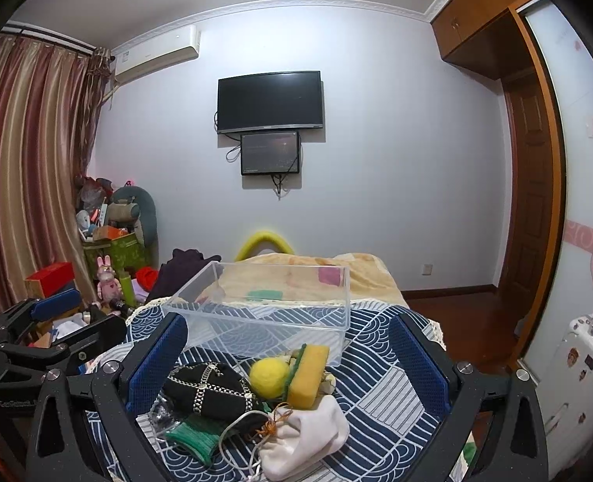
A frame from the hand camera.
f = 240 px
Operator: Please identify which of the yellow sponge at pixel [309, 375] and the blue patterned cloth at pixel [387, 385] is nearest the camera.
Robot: the yellow sponge
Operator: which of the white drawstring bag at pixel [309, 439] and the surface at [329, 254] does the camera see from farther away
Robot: the surface at [329, 254]
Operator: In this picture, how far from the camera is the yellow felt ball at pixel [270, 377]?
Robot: 22.0 centimeters
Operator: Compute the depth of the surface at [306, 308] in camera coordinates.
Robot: 40.7 centimeters
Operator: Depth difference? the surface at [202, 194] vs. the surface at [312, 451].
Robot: 150.2 centimeters
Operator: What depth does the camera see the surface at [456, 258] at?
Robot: 168.0 centimeters
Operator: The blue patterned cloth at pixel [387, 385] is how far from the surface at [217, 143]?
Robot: 171.0 centimeters
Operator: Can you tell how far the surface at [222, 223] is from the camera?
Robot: 169.7 centimeters
